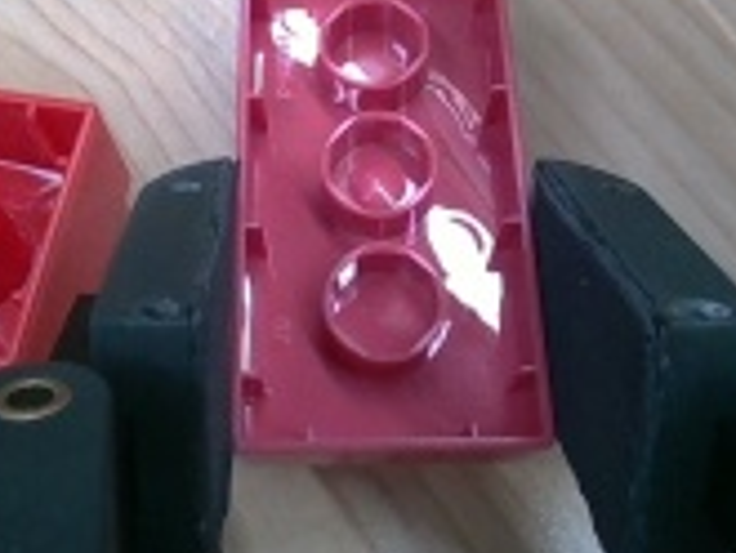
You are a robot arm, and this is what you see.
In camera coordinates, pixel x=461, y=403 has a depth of 9.4 cm.
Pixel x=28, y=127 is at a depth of 11.0 cm.
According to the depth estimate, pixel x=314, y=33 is 11.0 cm from the camera.
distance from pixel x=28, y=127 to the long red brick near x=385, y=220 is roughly 4.5 cm
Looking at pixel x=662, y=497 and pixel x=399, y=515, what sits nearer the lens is pixel x=662, y=497.
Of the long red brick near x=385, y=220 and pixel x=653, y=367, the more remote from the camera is the long red brick near x=385, y=220.
